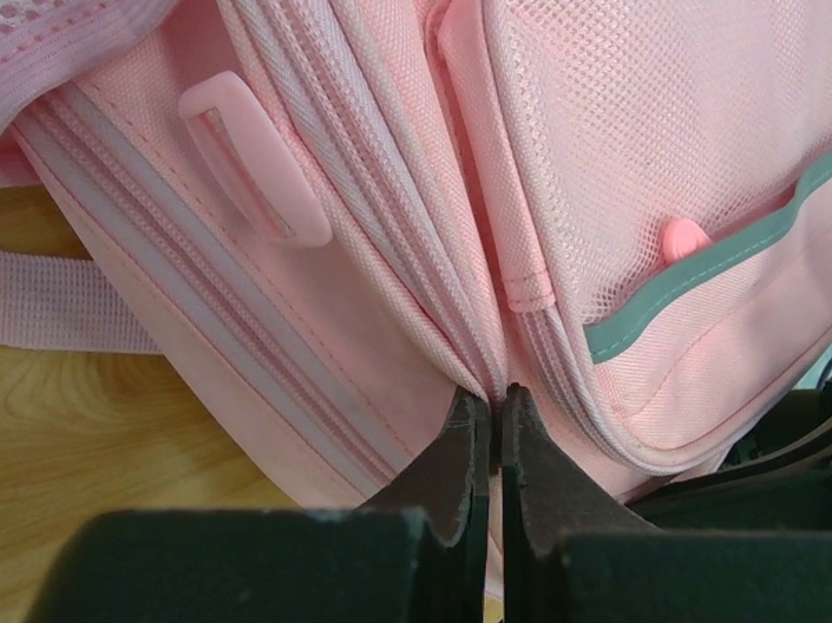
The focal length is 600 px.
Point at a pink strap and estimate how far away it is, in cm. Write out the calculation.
Position in the image: (36, 302)
Edge pixels: (19, 347), (38, 256)
Apparent size = √((38 - 19)² + (347 - 256)²) = 93 px
Actual size ≈ 2.4 cm
Depth = focal length × actual size / apparent size = 600 × 2.4 / 93 = 15.5 cm
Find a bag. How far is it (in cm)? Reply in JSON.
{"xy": [416, 191], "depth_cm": 10.6}
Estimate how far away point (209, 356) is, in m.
0.149
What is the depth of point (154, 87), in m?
0.111
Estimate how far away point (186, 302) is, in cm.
13.2
